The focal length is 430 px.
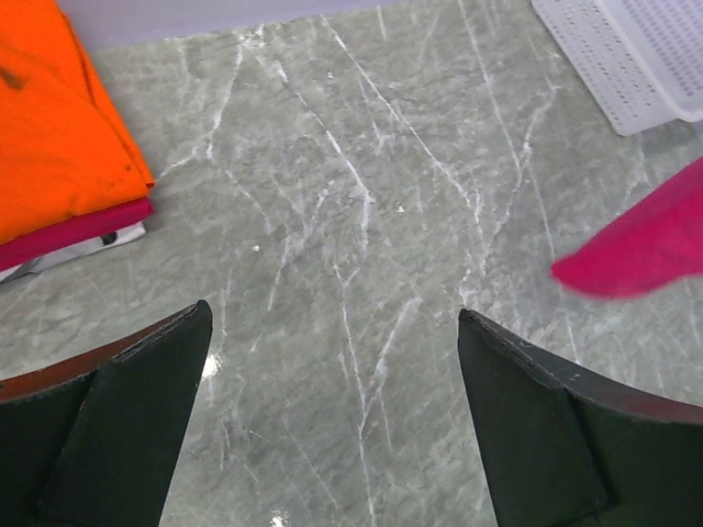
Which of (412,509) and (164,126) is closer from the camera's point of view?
(412,509)

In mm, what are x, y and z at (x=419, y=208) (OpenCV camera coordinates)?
(84, -71, 522)

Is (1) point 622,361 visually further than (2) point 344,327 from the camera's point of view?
Yes

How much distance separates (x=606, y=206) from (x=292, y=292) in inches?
18.78

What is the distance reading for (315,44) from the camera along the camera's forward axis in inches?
21.69

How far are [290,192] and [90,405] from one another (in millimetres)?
411

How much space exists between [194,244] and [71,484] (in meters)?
0.38

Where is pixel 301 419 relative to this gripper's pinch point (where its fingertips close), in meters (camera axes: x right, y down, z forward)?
(-0.040, 0.130, 0.262)

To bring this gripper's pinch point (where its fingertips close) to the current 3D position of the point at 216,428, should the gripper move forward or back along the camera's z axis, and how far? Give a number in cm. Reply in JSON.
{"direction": "forward", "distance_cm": 23.9}

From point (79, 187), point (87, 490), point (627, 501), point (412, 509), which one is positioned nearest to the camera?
point (627, 501)

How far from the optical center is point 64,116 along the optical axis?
0.35 m

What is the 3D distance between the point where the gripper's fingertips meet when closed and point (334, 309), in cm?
30.5

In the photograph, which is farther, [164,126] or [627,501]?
[164,126]

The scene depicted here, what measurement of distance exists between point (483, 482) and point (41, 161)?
1.641 feet

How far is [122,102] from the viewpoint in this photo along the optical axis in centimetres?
45.3

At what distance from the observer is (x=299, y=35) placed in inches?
21.55

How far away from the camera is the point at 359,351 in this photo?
44.7cm

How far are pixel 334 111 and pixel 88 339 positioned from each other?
0.36 metres

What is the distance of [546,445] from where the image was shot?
8.3cm

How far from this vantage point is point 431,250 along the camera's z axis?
0.51m

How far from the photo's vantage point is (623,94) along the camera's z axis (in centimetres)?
62.5

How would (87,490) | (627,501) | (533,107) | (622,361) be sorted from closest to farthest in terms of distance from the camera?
(627,501), (87,490), (622,361), (533,107)

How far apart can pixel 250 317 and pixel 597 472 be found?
38.6 cm

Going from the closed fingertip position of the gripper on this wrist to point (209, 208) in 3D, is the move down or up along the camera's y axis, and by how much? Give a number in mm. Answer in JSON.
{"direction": "up", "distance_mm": 78}

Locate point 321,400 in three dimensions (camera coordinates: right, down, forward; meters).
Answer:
(-0.028, 0.131, 0.422)

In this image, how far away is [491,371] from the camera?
0.11 meters

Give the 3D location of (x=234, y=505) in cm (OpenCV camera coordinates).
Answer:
(-10.1, 21.0, 37.4)
